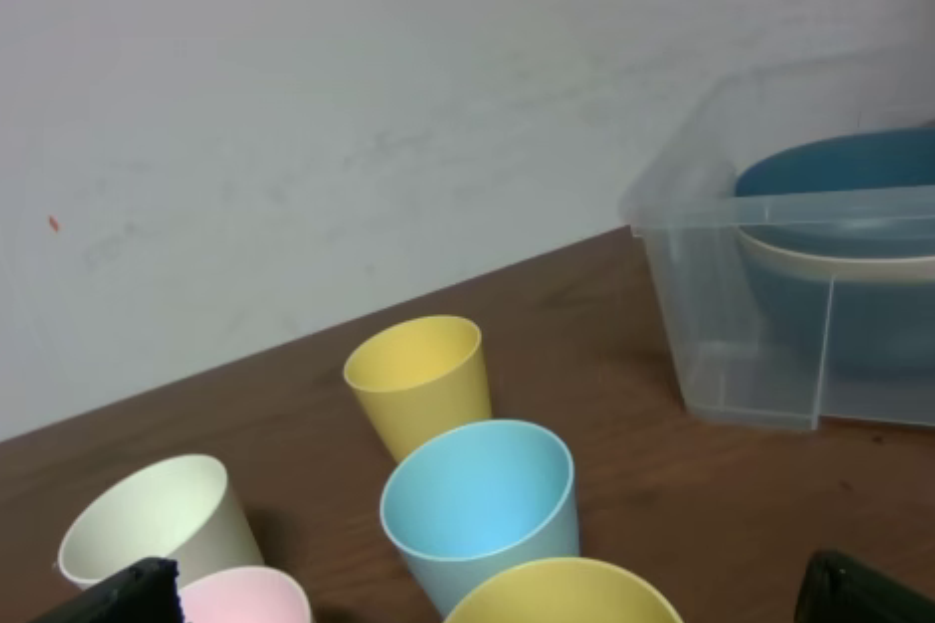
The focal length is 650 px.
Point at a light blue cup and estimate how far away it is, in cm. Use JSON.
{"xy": [478, 508], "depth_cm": 31.0}
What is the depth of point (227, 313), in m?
0.634
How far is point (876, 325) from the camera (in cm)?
30.5
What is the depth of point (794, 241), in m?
0.297
